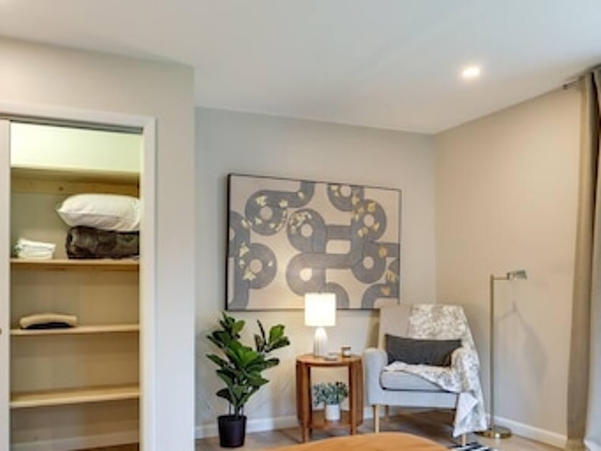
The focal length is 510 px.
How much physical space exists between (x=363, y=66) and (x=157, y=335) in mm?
2099

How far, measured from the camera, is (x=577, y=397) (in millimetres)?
3370

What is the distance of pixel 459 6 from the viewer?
8.79 feet

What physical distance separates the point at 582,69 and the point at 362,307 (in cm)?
227

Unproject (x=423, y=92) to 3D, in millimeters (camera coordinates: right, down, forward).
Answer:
(863, -928, 3851)

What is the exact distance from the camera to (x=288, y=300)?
161 inches

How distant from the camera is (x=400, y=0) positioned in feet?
8.58

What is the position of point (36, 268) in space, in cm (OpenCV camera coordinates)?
(-179, 30, 334)

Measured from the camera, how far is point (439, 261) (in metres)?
4.77

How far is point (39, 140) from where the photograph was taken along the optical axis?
11.4ft

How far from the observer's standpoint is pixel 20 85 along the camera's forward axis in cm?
277

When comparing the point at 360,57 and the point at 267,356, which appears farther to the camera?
the point at 267,356

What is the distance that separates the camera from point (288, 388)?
4.06 metres

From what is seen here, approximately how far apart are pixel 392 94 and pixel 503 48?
0.88m

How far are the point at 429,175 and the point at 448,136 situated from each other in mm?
370

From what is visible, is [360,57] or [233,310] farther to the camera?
[233,310]

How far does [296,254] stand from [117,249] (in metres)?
1.44

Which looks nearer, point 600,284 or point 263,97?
point 600,284

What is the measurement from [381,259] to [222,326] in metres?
1.57

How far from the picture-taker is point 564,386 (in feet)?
11.7

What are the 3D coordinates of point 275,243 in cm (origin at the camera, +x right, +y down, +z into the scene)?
(-21, 16, 409)
